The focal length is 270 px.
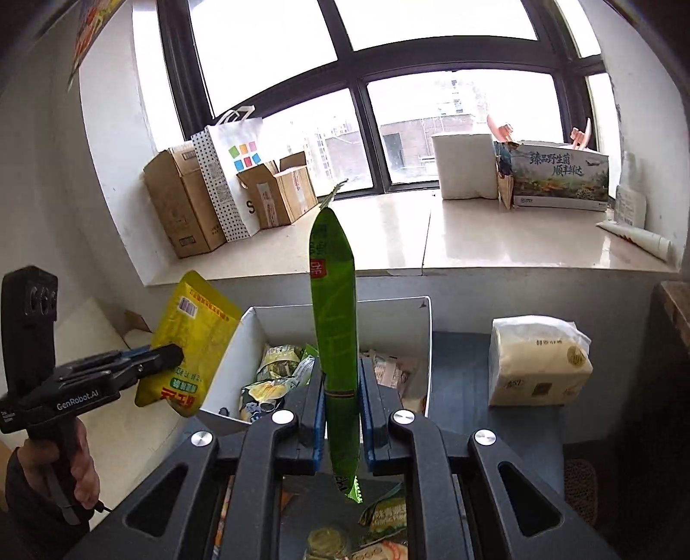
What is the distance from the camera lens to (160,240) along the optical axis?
0.812m

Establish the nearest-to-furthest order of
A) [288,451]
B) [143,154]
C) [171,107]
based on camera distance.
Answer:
[288,451] < [143,154] < [171,107]

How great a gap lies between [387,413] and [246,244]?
29.36 inches

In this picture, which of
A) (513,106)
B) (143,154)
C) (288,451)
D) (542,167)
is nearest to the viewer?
(288,451)

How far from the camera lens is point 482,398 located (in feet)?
1.003

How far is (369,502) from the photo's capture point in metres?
0.234

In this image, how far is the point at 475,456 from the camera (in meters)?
0.054

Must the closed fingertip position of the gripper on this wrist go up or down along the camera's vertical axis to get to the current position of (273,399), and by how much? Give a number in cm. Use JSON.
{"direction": "down", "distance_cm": 9.8}

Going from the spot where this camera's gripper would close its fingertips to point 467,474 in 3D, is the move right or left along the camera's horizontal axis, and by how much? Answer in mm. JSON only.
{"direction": "right", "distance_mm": 34}

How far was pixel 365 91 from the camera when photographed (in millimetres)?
674

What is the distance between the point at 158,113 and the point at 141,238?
580mm

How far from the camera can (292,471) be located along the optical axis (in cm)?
6.3

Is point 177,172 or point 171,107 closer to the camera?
point 177,172

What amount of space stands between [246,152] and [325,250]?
0.906m

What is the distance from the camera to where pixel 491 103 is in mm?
569

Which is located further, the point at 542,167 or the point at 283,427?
the point at 542,167

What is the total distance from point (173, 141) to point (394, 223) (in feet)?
3.416

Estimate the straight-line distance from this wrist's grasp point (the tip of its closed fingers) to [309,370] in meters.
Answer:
0.238

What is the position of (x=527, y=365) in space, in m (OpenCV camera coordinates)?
(0.215, 0.078, 0.242)

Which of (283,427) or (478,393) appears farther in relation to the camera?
(478,393)

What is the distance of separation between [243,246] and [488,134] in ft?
2.435

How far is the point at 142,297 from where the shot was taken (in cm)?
82.4

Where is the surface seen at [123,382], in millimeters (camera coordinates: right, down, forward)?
(-141, 55, 122)

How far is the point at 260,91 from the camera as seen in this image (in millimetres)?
777

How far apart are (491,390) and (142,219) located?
108.8cm

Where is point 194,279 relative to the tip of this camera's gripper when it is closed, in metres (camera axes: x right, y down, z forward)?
(-0.120, -0.052, 0.063)

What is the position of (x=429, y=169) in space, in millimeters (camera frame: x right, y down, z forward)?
(305, -441, 792)
